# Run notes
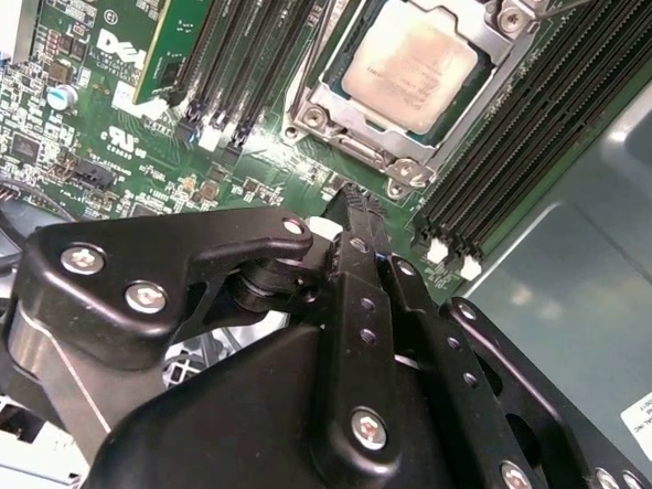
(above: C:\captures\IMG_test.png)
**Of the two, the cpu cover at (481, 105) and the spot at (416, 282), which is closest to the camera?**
The spot at (416, 282).

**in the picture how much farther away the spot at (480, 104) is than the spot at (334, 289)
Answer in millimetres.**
87 millimeters.

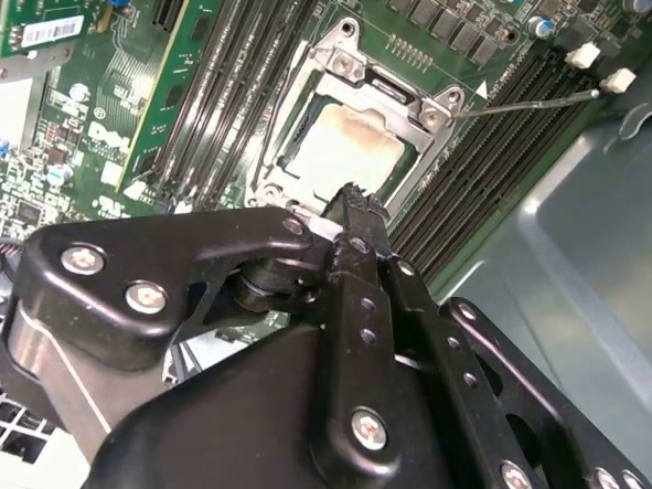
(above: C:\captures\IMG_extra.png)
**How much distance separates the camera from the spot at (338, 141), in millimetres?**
200 millimeters.

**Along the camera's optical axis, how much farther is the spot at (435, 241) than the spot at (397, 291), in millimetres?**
123 millimeters.

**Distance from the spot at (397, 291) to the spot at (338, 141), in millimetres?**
106 millimeters.

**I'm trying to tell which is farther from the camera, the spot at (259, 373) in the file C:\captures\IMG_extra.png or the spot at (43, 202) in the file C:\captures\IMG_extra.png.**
The spot at (43, 202) in the file C:\captures\IMG_extra.png.

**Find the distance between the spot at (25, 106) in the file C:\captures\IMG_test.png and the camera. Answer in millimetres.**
185 millimeters.

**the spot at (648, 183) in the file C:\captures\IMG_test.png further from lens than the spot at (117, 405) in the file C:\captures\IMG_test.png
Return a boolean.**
True

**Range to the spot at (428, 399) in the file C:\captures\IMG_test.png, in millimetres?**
84 millimeters.

